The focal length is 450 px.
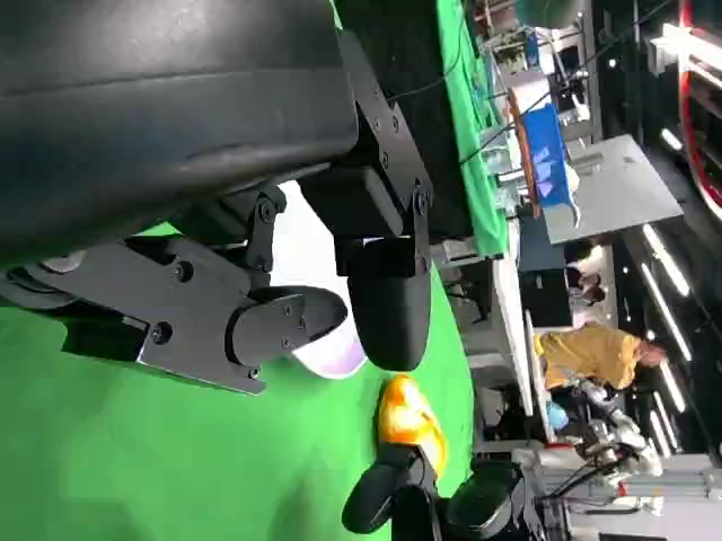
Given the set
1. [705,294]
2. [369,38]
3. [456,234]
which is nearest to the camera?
[369,38]

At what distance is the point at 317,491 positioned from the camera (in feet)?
0.957

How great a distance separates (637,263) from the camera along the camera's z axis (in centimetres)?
533.0

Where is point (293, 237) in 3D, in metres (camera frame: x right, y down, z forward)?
(-0.053, -0.026, 0.324)

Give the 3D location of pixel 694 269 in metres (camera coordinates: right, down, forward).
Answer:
(3.649, -0.026, 4.903)

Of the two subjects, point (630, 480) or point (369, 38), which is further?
point (630, 480)

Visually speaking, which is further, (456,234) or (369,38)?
(456,234)

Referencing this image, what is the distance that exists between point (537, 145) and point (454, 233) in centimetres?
28.4

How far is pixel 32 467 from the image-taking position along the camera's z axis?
142mm

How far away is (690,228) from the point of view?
16.293ft

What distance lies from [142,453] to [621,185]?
60.30 inches

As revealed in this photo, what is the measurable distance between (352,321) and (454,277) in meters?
2.958

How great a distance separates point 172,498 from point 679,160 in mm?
6682

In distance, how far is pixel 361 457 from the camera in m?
0.360

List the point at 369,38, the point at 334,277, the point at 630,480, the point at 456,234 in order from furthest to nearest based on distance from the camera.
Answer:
1. the point at 630,480
2. the point at 456,234
3. the point at 369,38
4. the point at 334,277

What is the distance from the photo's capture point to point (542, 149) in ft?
3.408

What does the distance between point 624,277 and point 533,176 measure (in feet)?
16.723

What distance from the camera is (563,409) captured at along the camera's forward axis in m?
2.649

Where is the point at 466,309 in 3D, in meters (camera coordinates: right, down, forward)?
(0.754, 0.284, 3.386)

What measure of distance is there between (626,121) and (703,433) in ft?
12.193

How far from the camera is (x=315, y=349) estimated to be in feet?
1.032

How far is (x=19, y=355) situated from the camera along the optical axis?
14.5cm

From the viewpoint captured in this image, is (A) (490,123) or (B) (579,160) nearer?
(A) (490,123)
